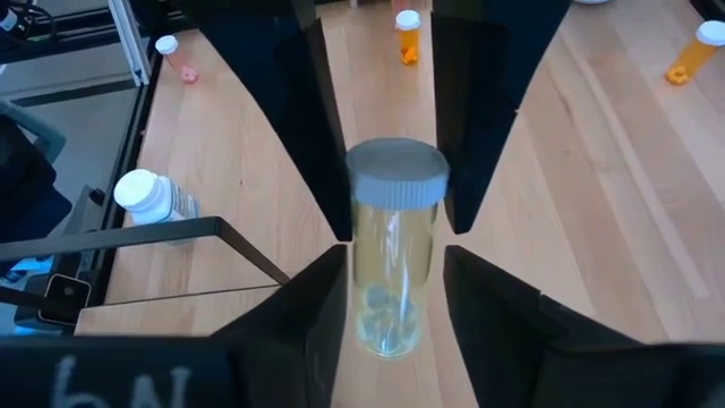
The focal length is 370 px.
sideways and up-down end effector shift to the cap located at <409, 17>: right 47 mm, up 108 mm
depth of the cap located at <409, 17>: 429 mm
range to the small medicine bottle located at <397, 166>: 88 mm
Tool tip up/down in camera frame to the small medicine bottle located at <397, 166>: up
